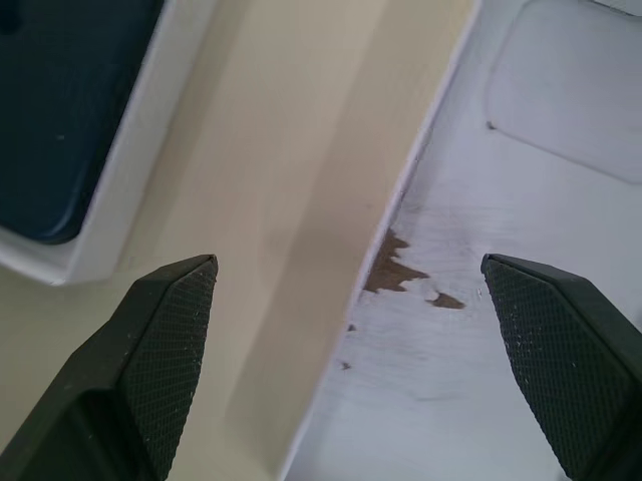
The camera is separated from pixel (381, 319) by 0.126m.
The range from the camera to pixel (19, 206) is 0.110m.
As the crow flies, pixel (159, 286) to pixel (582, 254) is 0.121m.
